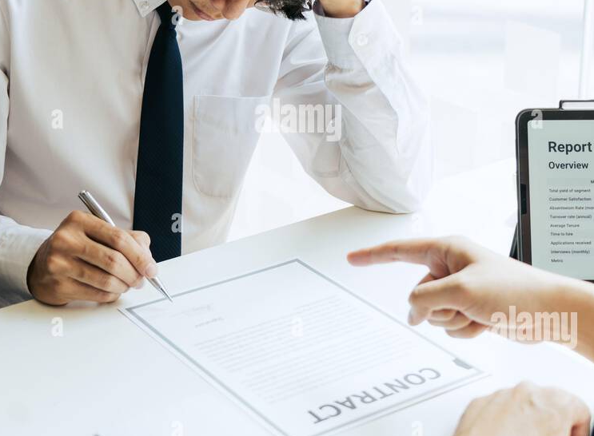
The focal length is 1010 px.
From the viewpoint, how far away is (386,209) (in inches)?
61.2

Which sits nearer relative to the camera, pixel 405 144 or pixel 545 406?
pixel 545 406

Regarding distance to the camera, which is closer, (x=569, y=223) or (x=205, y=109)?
(x=569, y=223)

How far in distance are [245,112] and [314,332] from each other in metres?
0.57

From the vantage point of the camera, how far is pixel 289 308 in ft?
4.12

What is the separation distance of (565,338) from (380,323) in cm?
22

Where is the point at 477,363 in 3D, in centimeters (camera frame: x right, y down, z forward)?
(21, 17, 116)

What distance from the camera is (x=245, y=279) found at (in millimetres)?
1327

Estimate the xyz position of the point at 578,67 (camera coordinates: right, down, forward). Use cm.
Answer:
(57, -31, 204)

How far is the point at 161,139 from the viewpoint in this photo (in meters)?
1.53

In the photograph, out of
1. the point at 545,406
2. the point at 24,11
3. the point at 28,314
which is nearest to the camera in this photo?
the point at 545,406

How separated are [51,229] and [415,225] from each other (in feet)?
1.90

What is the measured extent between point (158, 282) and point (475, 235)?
484mm

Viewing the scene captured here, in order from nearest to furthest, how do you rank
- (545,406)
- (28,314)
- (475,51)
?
(545,406) < (28,314) < (475,51)

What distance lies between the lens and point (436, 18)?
2.43 metres

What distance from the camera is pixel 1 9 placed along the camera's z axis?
148cm

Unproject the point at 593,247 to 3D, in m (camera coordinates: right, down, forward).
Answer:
(0.40, 0.04, 1.36)

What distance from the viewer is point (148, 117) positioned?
60.2 inches

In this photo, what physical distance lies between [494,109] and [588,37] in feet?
1.27

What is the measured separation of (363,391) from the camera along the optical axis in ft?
3.58

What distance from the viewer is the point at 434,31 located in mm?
2538

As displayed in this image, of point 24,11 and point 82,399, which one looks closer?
point 82,399

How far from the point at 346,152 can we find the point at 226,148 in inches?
8.6
